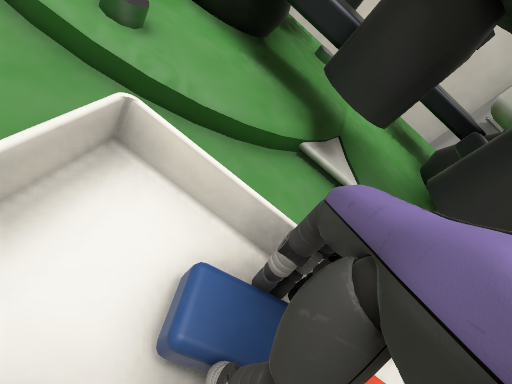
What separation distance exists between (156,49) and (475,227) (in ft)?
0.936

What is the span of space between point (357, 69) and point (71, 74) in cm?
26.9

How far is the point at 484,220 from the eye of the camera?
0.246 m

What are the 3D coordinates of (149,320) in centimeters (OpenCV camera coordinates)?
(-5.9, 7.1, 15.5)

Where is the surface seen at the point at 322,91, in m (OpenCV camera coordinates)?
(0.118, -0.178, 0.498)

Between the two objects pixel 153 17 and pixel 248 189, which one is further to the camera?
pixel 153 17

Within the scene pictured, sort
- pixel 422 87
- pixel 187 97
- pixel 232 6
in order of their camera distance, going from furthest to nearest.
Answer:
1. pixel 232 6
2. pixel 422 87
3. pixel 187 97

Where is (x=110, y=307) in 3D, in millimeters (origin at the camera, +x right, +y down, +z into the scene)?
(-77, 61, 148)

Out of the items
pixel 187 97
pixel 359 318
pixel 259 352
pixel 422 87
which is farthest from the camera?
pixel 422 87

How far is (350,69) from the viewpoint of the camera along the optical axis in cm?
30.0

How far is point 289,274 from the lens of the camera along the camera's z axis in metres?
0.168

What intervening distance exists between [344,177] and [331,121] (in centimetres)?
10.5

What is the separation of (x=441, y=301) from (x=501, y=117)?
1.886 ft

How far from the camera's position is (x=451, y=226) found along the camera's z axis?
0.069 metres

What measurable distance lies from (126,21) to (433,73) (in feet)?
0.973

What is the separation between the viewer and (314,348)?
7.7 cm

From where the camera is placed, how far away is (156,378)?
0.465 ft

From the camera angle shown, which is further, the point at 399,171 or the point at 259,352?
the point at 399,171

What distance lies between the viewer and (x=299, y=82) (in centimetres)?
45.2

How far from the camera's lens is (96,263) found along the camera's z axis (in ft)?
0.513

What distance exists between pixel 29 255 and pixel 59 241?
14 mm

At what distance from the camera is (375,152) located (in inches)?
18.47

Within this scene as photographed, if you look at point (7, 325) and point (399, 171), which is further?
point (399, 171)
